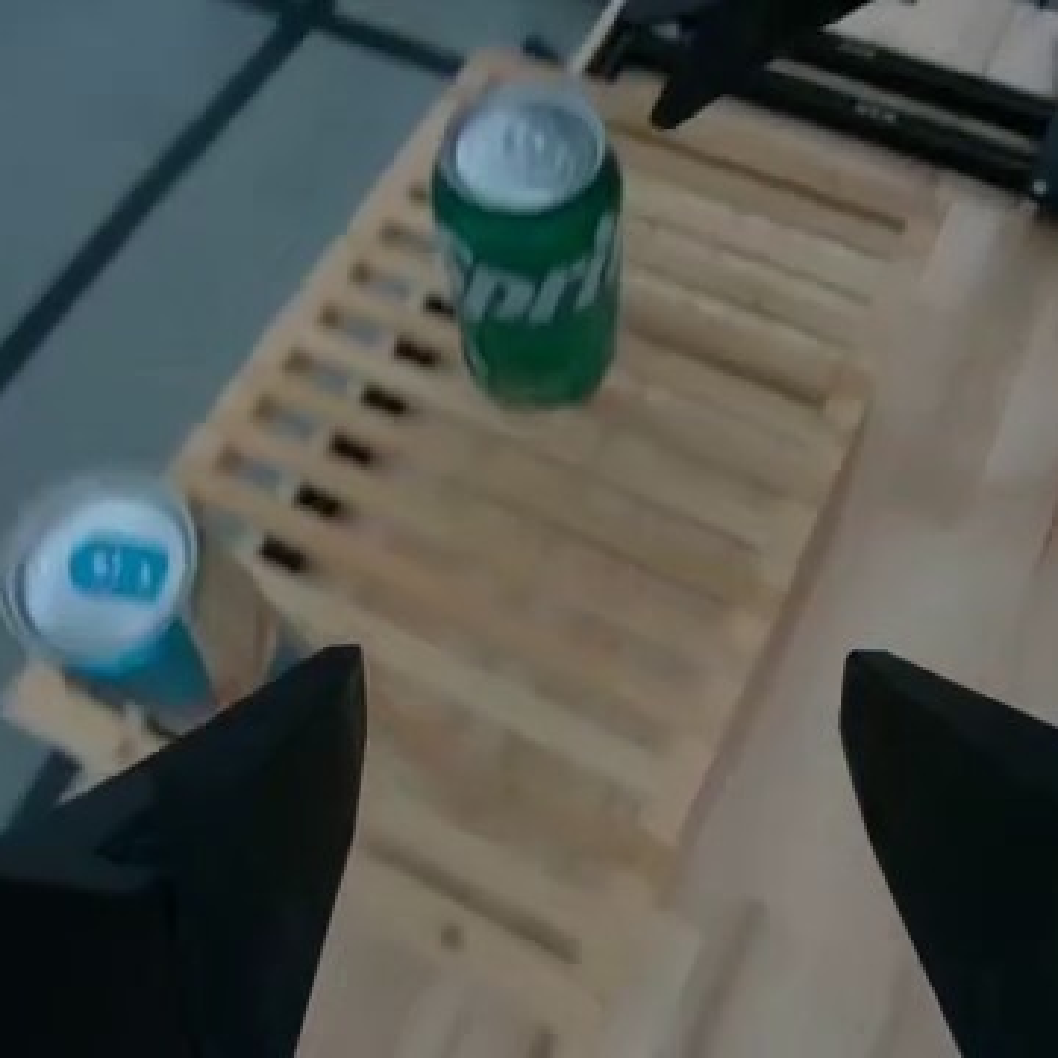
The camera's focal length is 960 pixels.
So how long's the green aluminium can?
Answer:
0.125 m
Jaw opening for the green aluminium can?
Answer:
0.061 m
distance camera the green aluminium can
Answer:
0.300 m
